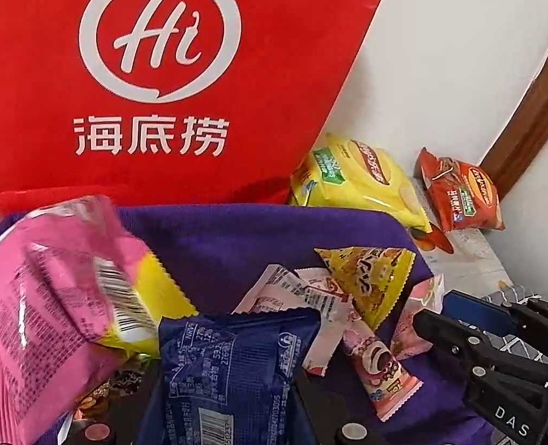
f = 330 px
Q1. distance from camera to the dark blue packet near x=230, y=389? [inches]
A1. 3.6 inches.

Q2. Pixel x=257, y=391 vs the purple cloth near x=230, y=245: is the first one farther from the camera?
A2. Nope.

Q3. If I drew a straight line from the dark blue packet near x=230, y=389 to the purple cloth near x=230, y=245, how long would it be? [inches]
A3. 6.3 inches.

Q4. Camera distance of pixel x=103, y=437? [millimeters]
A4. 59 millimeters.

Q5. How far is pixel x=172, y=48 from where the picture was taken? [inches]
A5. 6.0 inches.

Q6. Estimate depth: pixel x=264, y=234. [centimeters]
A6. 25.6 centimeters.

